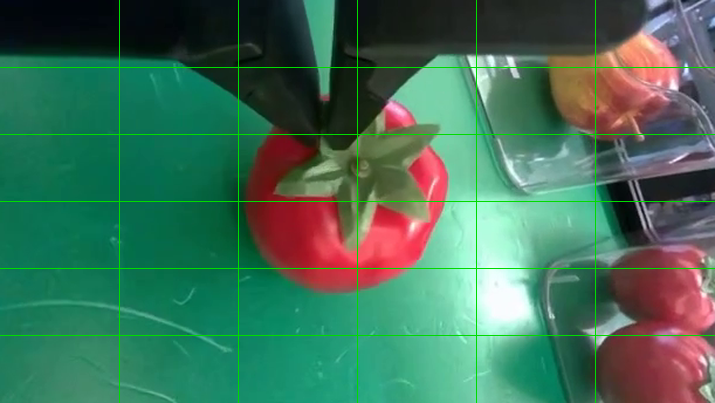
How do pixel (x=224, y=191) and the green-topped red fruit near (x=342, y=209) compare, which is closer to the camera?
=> The green-topped red fruit near (x=342, y=209)
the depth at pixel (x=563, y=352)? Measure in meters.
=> 0.242 meters
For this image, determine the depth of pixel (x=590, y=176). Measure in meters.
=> 0.315 meters
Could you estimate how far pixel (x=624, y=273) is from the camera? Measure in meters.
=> 0.263 meters
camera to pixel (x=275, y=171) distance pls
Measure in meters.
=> 0.112 meters
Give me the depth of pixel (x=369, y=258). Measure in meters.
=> 0.115 meters
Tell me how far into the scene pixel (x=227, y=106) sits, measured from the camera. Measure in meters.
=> 0.156 meters
